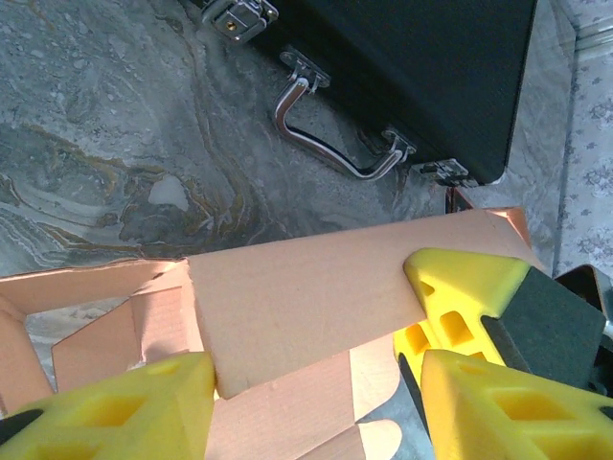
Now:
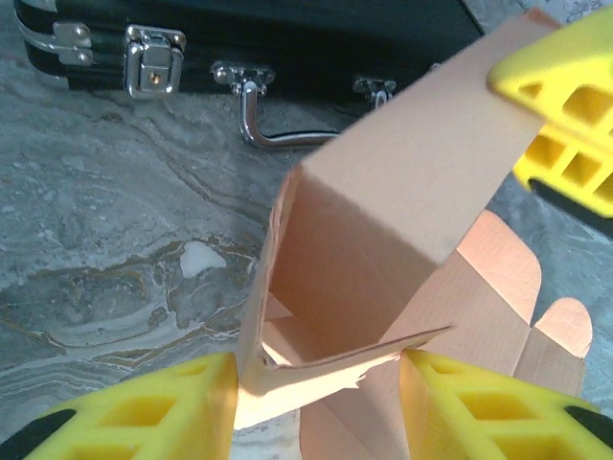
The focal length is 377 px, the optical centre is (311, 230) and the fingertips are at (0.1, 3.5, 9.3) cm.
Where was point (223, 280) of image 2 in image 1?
[176, 221]
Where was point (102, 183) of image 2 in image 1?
[131, 80]
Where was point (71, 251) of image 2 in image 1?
[70, 124]
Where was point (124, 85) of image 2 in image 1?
[202, 9]
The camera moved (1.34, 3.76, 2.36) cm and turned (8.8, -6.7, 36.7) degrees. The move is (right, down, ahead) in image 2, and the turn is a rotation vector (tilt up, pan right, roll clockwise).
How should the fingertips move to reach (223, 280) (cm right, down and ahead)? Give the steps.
Same point in image 1: (176, 221)
Lens distortion: small
Without the rotation = (176, 221) rotated by (-8.8, 6.7, -36.7) degrees = (257, 343)
Shift in y = 343 - 280 = 63 px
Pixels from centre = 343 - 230 = 113 px
Depth = (focal length * move down - pixels from centre * move ahead) / shift = (377 * 3.76 - 113 * 2.36) / 63 = (1417.52 - 266.68) / 63 = 1150.84 / 63 = 18.3 cm
Right of the camera = (x - centre x) * depth / focal length = (223 - 311) * 18.3 / 377 = -4.3 cm
Down from the camera = (y - centre y) * depth / focal length = (280 - 230) * 18.3 / 377 = 2.4 cm
From the fingertips = (right, down, depth) - fingertips = (-4.3, 2.4, 18.3) - (0.1, 3.5, 9.3) = (-4.4, -1.1, 9.0) cm
If I closed now, would that point be between the fingertips? no
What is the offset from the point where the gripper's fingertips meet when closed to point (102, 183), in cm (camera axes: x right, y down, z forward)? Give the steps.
Same point in image 1: (131, 80)
Lens distortion: small
Without the rotation = (131, 80) rotated by (-8.8, 6.7, -36.7) degrees = (152, 258)
Shift in y = 258 - 183 = 75 px
Pixels from centre = 258 - 230 = 28 px
Depth = (focal length * move down - pixels from centre * move ahead) / shift = (377 * 3.76 - 28 * 2.36) / 75 = (1417.52 - 66.08) / 75 = 1351.44 / 75 = 18.0 cm
Right of the camera = (x - centre x) * depth / focal length = (102 - 311) * 18.0 / 377 = -10.0 cm
Down from the camera = (y - centre y) * depth / focal length = (183 - 230) * 18.0 / 377 = -2.2 cm
From the fingertips = (right, down, depth) - fingertips = (-10.0, -2.2, 18.0) - (0.1, 3.5, 9.3) = (-10.1, -5.7, 8.7) cm
If I closed now, would that point be between the fingertips? no
